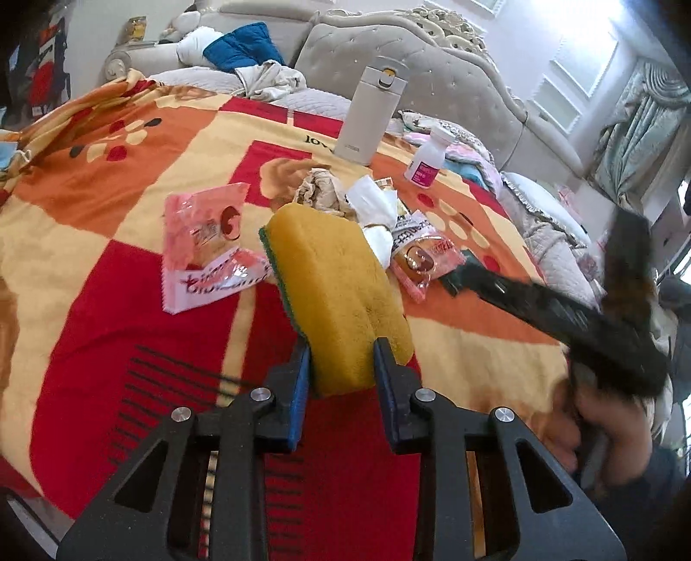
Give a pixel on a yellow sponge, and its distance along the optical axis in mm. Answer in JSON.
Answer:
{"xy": [333, 276], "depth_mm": 123}

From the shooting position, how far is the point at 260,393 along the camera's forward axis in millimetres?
78

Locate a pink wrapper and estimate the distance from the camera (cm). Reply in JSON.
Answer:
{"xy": [207, 242], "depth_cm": 15.5}

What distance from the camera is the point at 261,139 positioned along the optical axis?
0.336 meters

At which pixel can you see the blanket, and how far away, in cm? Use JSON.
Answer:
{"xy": [130, 328], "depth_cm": 12.8}

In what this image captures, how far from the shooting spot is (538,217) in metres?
1.147

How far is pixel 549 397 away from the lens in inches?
8.10

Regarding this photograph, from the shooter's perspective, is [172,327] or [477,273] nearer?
[172,327]

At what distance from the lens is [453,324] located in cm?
22.9

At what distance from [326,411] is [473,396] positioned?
0.411ft

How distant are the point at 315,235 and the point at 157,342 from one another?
115 millimetres

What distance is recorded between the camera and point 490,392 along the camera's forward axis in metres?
0.192

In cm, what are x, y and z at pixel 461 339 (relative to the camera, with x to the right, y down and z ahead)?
(10.9, 5.2, 22.1)

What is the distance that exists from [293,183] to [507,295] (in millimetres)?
243

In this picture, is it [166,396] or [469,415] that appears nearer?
[469,415]

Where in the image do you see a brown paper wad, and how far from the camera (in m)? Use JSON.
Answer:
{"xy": [320, 190], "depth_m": 0.237}

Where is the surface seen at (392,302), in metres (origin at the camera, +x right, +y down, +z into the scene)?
(0.029, 0.011, 0.149)

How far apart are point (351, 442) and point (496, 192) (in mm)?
1152

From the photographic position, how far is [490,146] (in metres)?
1.356

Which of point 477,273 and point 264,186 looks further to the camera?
point 264,186

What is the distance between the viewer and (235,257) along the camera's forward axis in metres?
0.181
